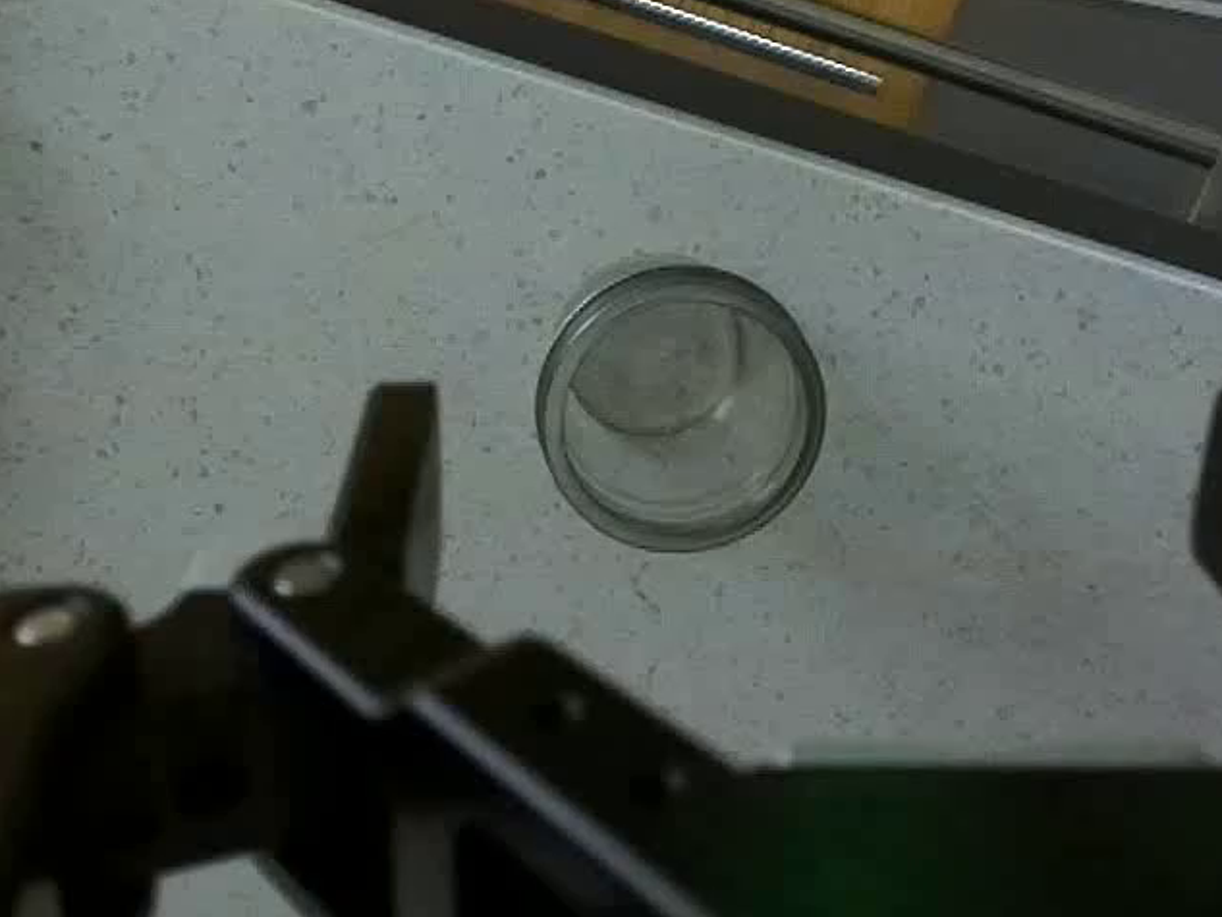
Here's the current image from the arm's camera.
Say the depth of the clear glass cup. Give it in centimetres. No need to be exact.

50

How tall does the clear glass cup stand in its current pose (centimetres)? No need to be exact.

7

